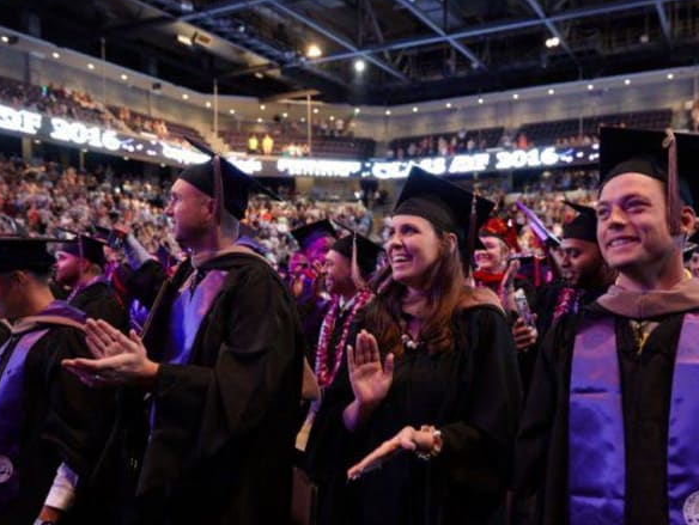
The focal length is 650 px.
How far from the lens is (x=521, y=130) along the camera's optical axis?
99.6ft

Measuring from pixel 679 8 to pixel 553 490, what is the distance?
2806 centimetres

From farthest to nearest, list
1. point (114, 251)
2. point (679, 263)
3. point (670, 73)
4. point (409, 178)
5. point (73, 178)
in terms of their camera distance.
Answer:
point (670, 73) > point (73, 178) > point (114, 251) > point (409, 178) > point (679, 263)

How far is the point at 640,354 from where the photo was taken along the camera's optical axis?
5.49 ft

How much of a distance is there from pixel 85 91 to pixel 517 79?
19.0 metres

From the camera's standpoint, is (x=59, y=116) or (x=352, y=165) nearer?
(x=59, y=116)

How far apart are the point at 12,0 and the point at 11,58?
2.27 metres

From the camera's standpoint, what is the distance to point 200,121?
32.6 meters

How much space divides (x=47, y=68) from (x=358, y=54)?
12.2 meters

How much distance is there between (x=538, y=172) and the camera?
3025 centimetres

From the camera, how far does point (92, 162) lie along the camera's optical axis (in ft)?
91.7

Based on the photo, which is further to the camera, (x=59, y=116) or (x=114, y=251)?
(x=59, y=116)

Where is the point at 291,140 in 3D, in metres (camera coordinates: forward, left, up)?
(33.43, 2.93, 6.19)

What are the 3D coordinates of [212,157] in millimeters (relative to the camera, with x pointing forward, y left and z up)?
(2655, 549, 422)

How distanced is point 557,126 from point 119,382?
30077 millimetres

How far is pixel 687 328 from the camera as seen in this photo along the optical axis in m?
1.62

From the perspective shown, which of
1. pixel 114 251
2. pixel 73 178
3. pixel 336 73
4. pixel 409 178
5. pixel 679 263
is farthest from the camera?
pixel 336 73

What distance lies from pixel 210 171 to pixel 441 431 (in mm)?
1394

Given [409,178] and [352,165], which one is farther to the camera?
[352,165]

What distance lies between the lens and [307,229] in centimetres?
616

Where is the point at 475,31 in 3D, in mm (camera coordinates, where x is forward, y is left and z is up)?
(22552, -4377, 7976)

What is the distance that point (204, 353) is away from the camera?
235 cm

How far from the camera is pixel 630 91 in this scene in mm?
28255
